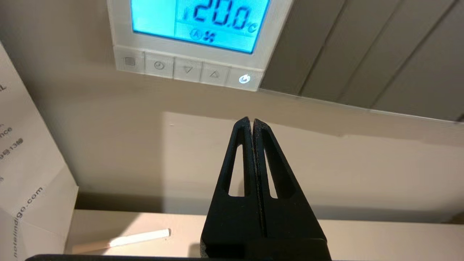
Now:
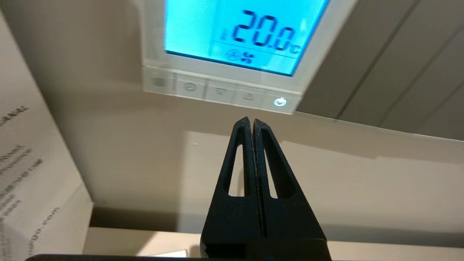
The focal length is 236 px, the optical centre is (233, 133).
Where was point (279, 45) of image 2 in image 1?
[236, 24]
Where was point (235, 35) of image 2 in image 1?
[196, 15]
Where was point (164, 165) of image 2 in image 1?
[144, 147]
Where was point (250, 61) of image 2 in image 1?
[212, 39]
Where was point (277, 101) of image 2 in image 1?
[241, 78]
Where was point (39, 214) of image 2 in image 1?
[23, 193]
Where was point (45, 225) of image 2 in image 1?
[30, 204]
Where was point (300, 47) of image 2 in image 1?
[256, 26]
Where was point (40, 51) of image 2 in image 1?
[15, 33]
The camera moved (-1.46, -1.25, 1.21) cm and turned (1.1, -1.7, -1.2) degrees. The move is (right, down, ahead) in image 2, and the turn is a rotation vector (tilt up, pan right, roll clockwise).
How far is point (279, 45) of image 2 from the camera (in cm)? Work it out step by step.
Same point in image 1: (236, 24)
Lens distortion: small
Without the rotation = (236, 24) rotated by (-1.1, 1.7, 1.2) degrees = (245, 30)
Disparity in x = 245 - 279 = -34 px
Pixels from centre = 245 - 233 = 12 px
Depth = (focal length × move right - pixels from centre × move ahead) / disparity = (236 × (-1.46) - 12 × 1.21) / (-34) = (-344.56 - 14.52) / (-34) = -359.08 / (-34) = 10.6 cm
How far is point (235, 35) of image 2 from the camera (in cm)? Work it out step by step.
Same point in image 1: (196, 15)
Lens distortion: small
Without the rotation = (196, 15) rotated by (-1.1, 1.7, 1.2) degrees = (206, 20)
Disparity in x = 206 - 235 = -29 px
Pixels from centre = 206 - 233 = -27 px
Depth = (focal length × move right - pixels from centre × move ahead) / disparity = (236 × (-1.46) - (-27) × 1.21) / (-29) = (-344.56 - (-32.67)) / (-29) = -311.89 / (-29) = 10.8 cm
